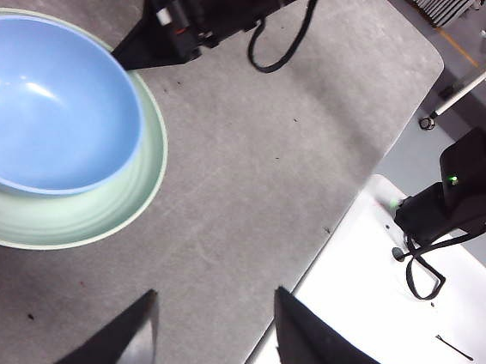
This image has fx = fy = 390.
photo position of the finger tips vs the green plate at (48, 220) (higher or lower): lower
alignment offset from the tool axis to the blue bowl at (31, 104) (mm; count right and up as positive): [-157, +36]
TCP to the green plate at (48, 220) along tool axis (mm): 178
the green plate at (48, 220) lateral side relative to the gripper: left
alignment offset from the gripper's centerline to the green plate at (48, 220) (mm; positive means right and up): [-133, -46]
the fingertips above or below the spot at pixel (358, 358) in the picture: above
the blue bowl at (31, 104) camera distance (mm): 328
